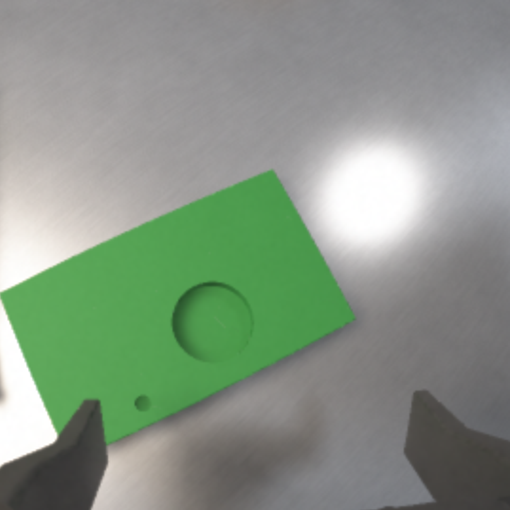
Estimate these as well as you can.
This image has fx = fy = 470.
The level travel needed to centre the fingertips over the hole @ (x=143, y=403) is 3.8 centimeters.
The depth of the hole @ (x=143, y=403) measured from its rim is 0.3 centimeters.
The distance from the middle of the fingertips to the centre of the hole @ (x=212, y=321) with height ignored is 4.1 centimeters.
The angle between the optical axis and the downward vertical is 19 deg.
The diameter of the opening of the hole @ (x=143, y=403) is 0.6 centimeters.
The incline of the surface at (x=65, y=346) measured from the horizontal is 0 deg.
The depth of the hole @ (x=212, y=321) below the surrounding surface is 0.7 centimeters.
